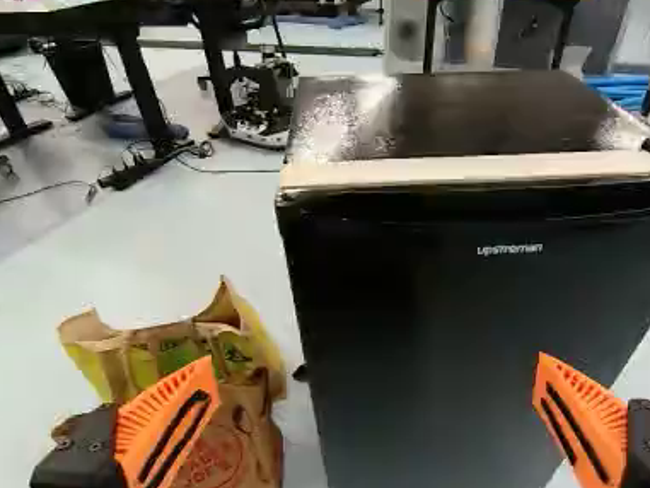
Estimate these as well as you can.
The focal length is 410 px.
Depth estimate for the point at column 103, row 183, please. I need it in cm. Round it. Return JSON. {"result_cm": 207}
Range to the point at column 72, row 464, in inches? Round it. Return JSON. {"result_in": 5}
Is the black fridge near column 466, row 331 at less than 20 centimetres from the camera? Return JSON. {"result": false}
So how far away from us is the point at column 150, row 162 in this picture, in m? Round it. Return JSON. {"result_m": 2.17}
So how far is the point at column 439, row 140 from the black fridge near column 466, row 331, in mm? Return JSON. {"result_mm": 224}
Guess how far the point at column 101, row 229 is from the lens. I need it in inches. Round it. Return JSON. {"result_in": 72}
